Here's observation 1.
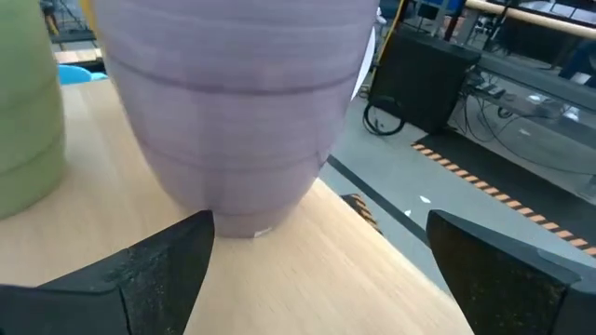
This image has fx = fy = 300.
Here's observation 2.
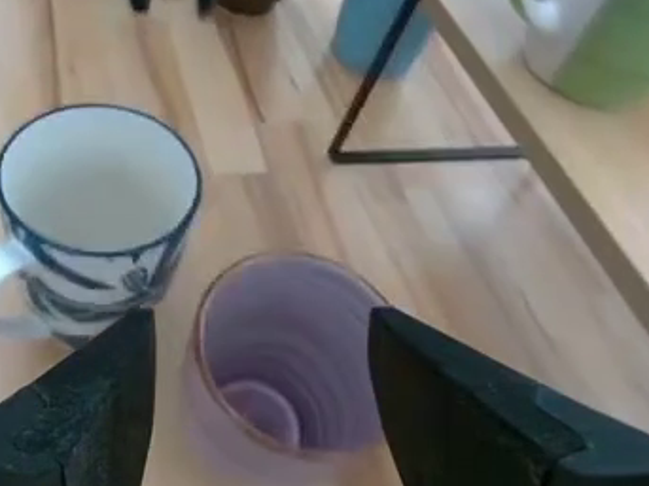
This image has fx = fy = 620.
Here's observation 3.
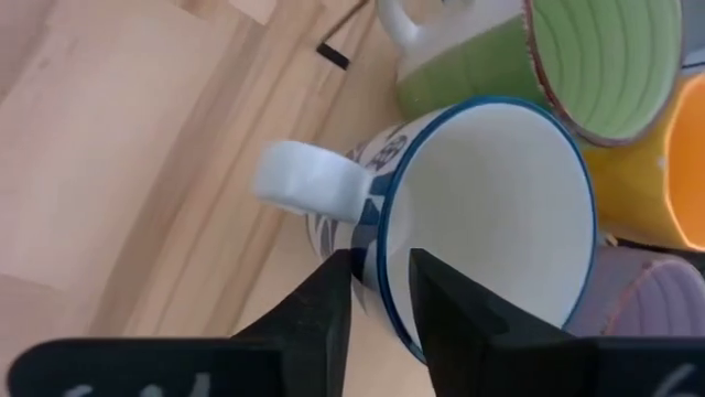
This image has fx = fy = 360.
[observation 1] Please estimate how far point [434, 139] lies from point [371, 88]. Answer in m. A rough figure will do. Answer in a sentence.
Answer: I'd say 0.6 m.
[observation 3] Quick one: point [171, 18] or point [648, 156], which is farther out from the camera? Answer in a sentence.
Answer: The more distant is point [171, 18].
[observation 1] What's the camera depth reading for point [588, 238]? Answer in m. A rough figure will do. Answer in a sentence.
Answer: I'd say 1.6 m.
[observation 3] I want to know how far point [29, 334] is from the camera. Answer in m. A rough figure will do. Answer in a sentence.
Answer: It's 0.3 m away.
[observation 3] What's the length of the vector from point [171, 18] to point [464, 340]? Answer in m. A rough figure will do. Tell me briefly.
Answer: Straight line: 0.3 m.
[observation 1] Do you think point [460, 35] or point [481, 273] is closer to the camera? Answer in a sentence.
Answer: Point [481, 273] is closer to the camera.
